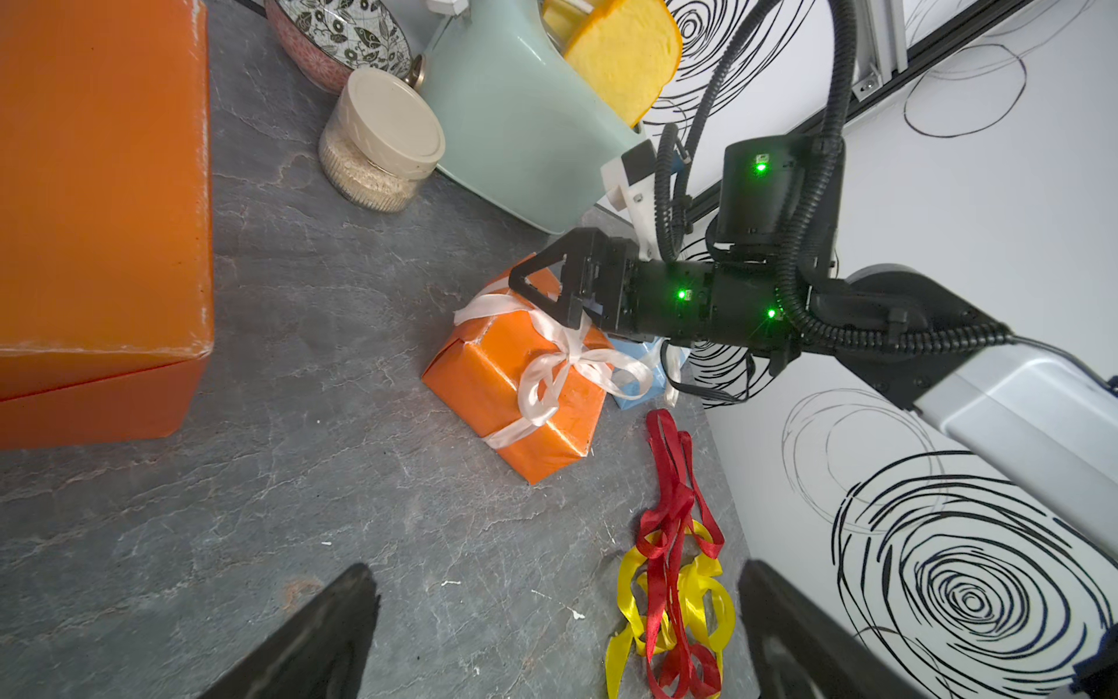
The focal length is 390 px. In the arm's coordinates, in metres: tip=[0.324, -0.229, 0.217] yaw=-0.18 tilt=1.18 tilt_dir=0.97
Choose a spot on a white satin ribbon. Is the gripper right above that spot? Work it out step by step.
White satin ribbon: pixel (491, 304)
Going straight down, the gripper lands at: (292, 589)
Gap right in the image ≈ 0.065 m
Gap up in the image ≈ 0.185 m
Image right, in the arm's axes = (cos(yaw), sin(yaw)) = (cos(-0.18), sin(-0.18)) = (0.984, -0.179)
Image up, in the arm's axes = (-sin(yaw), cos(yaw)) = (0.179, 0.984)
Move = gap right × image right + gap up × image up = 0.065 × (0.984, -0.179) + 0.185 × (0.179, 0.984) = (0.097, 0.170) m
Goal = tip + move = (0.324, -0.229) + (0.097, 0.170) = (0.421, -0.059) m
Length of the move = √(0.097² + 0.170²) = 0.196 m
Lined up (within 0.02 m)? 0.196 ≥ 0.02, so no
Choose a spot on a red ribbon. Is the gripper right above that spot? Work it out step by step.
Red ribbon: pixel (669, 518)
Going straight down, the gripper lands at: (292, 589)
Gap right in the image ≈ 0.382 m
Gap up in the image ≈ 0.076 m
Image right, in the arm's axes = (cos(yaw), sin(yaw)) = (cos(-0.18), sin(-0.18)) = (0.984, -0.179)
Image up, in the arm's axes = (-sin(yaw), cos(yaw)) = (0.179, 0.984)
Move = gap right × image right + gap up × image up = 0.382 × (0.984, -0.179) + 0.076 × (0.179, 0.984) = (0.389, 0.006) m
Goal = tip + move = (0.324, -0.229) + (0.389, 0.006) = (0.713, -0.223) m
Length of the move = √(0.389² + 0.006²) = 0.389 m
Lined up (within 0.02 m)? 0.389 ≥ 0.02, so no
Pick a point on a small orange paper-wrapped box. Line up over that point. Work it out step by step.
Small orange paper-wrapped box: pixel (475, 372)
Going straight down, the gripper lands at: (292, 589)
Gap right in the image ≈ 0.069 m
Gap up in the image ≈ 0.135 m
Image right, in the arm's axes = (cos(yaw), sin(yaw)) = (cos(-0.18), sin(-0.18)) = (0.984, -0.179)
Image up, in the arm's axes = (-sin(yaw), cos(yaw)) = (0.179, 0.984)
Move = gap right × image right + gap up × image up = 0.069 × (0.984, -0.179) + 0.135 × (0.179, 0.984) = (0.092, 0.120) m
Goal = tip + move = (0.324, -0.229) + (0.092, 0.120) = (0.416, -0.109) m
Length of the move = √(0.092² + 0.120²) = 0.151 m
Lined up before moving (within 0.02 m)? 0.151 ≥ 0.02, so no
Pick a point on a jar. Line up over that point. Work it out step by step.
Jar: pixel (382, 144)
Going straight down, the gripper lands at: (292, 589)
Gap right in the image ≈ -0.041 m (as if seen from straight overhead; perspective puts the point's pixel right of the landing spot)
Gap up in the image ≈ 0.267 m
Image right, in the arm's axes = (cos(yaw), sin(yaw)) = (cos(-0.18), sin(-0.18)) = (0.984, -0.179)
Image up, in the arm's axes = (-sin(yaw), cos(yaw)) = (0.179, 0.984)
Move = gap right × image right + gap up × image up = -0.041 × (0.984, -0.179) + 0.267 × (0.179, 0.984) = (0.007, 0.270) m
Goal = tip + move = (0.324, -0.229) + (0.007, 0.270) = (0.331, 0.041) m
Length of the move = √(0.007² + 0.270²) = 0.270 m
Lined up before moving (within 0.02 m)? 0.270 ≥ 0.02, so no
